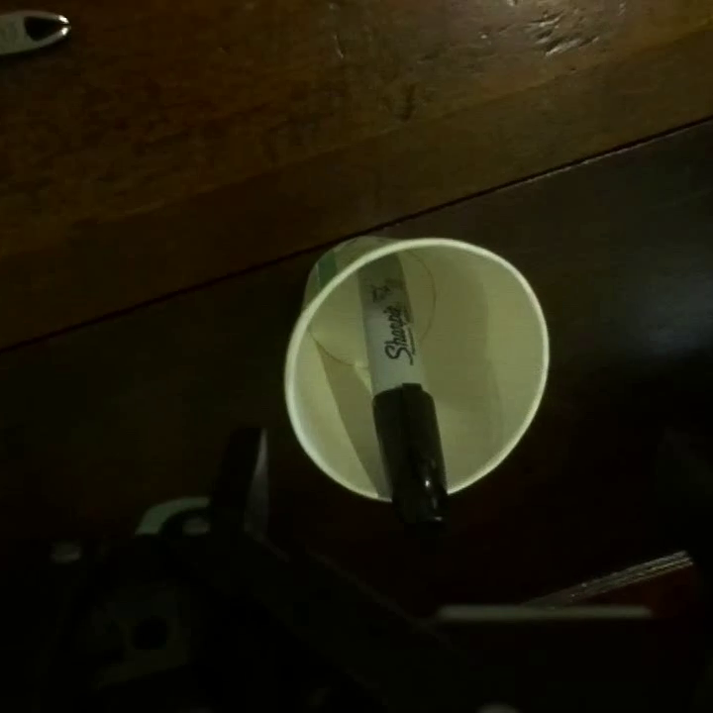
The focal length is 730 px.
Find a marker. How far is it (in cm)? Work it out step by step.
Location: (406, 422)
Opposite edges: (374, 396), (424, 387)
Size in the image = √((424 − 374)² + (396 − 387)²) = 51 px
True size ≈ 1.8 cm
Distance from the camera = focal length × true size / size in the image = 730 × 1.8 / 51 = 25.8 cm
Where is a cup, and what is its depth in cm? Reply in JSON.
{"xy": [480, 333], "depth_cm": 28.2}
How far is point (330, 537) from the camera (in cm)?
37.7
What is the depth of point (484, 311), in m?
0.276
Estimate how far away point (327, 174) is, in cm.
32.1
